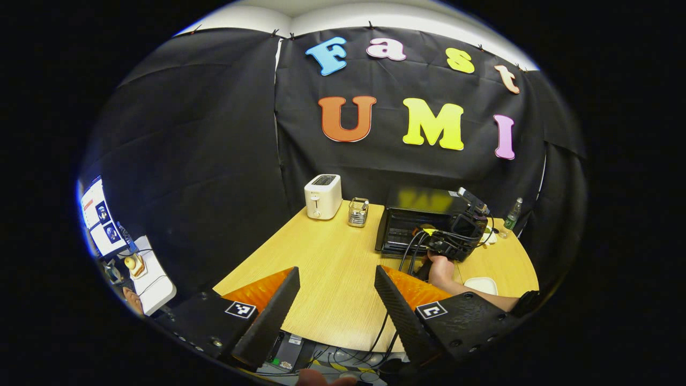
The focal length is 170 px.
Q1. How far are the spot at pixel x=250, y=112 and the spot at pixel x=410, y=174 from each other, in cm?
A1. 89.1 cm

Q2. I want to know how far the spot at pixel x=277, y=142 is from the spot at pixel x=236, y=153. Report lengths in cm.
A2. 27.3 cm

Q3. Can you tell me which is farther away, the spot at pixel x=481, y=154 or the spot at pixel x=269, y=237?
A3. The spot at pixel x=269, y=237

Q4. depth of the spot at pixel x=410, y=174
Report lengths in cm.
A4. 81.9 cm

